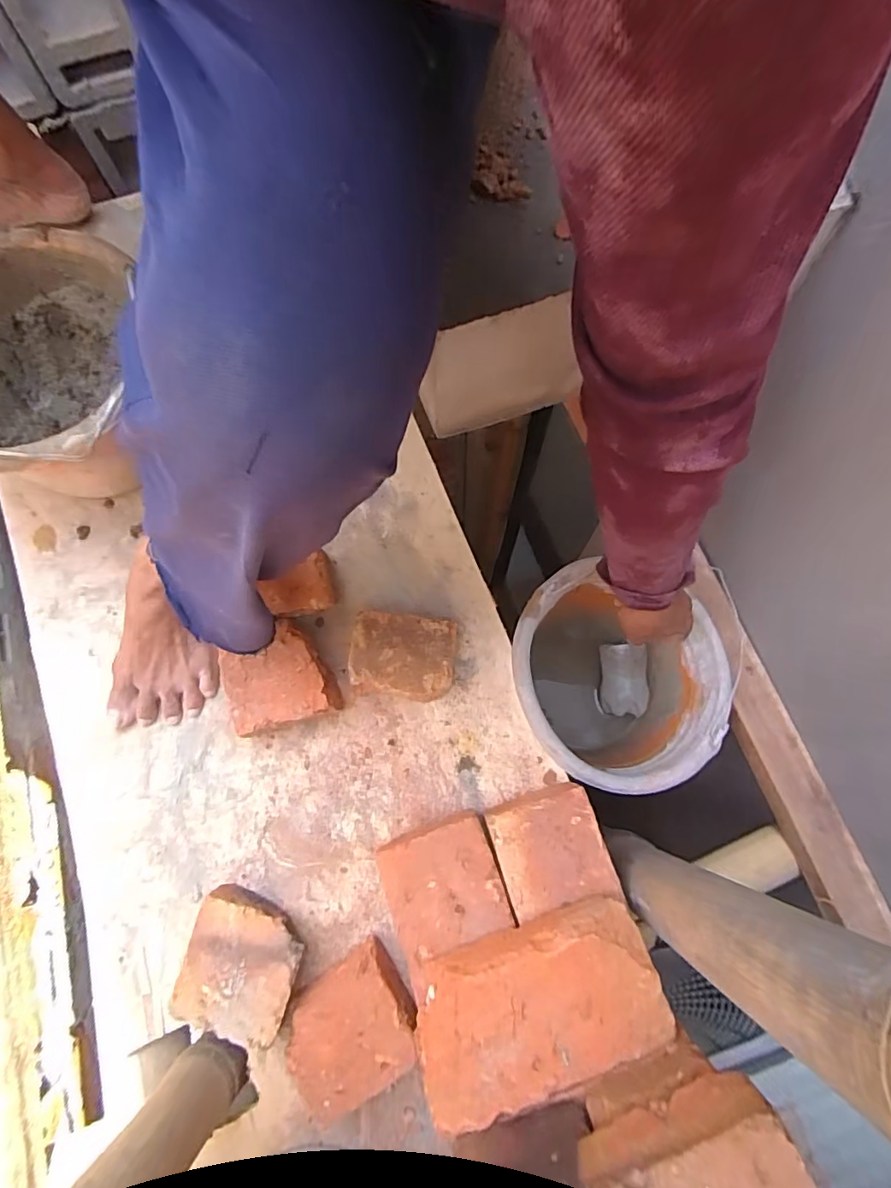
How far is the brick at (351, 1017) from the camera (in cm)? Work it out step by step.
Edge pixels: (290, 1074), (408, 992)
True size ≈ 12.3 cm
Size in pixels = sqrt((408 - 290)^2 + (1074 - 992)^2) = 144 px
Focal length ≈ 540 px
Depth = focal length * true size / size in pixels = 540 * 12.3 / 144 = 46.1 cm
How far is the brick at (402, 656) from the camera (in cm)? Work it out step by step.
Edge pixels: (348, 655), (456, 655)
True size ≈ 11.0 cm
Size in pixels = 456 - 348 = 108 px
Depth = focal length * true size / size in pixels = 540 * 11.0 / 108 = 55.0 cm
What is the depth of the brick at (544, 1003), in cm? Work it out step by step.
Edge pixels: (419, 1058), (654, 967)
True size ≈ 19.9 cm
Size in pixels = sqrt((654 - 419)^2 + (1058 - 967)^2) = 252 px
Depth = focal length * true size / size in pixels = 540 * 19.9 / 252 = 42.6 cm
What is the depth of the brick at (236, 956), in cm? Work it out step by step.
Edge pixels: (263, 897), (217, 1037)
True size ≈ 12.9 cm
Size in pixels = sqrt((263 - 217)^2 + (1037 - 897)^2) = 147 px
Depth = focal length * true size / size in pixels = 540 * 12.9 / 147 = 47.4 cm
